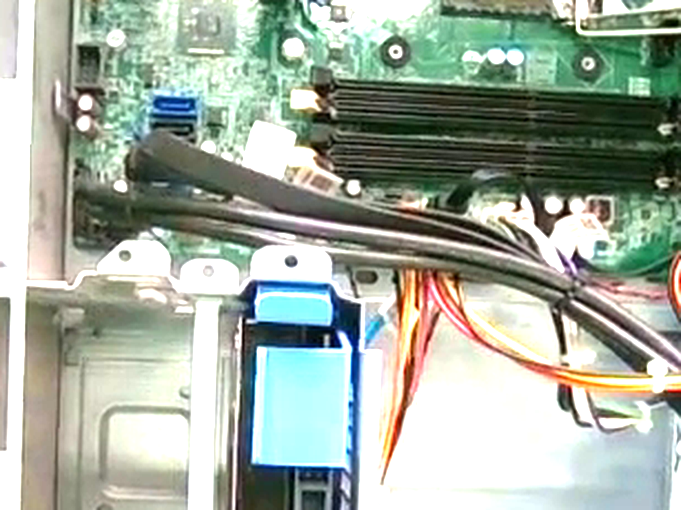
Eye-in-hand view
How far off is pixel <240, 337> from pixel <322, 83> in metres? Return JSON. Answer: {"answer_m": 0.147}
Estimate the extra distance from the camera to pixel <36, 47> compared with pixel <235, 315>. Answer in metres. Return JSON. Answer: {"answer_m": 0.084}
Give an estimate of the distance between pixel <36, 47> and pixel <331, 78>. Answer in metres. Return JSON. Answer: {"answer_m": 0.102}
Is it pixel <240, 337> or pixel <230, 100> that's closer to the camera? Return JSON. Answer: {"answer": "pixel <240, 337>"}
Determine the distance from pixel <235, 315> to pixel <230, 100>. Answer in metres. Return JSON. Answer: {"answer_m": 0.155}
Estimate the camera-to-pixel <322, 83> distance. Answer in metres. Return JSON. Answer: {"answer_m": 0.320}
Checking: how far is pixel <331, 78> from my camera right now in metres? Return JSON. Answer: {"answer_m": 0.325}
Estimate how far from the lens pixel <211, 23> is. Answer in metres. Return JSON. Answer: {"answer_m": 0.339}
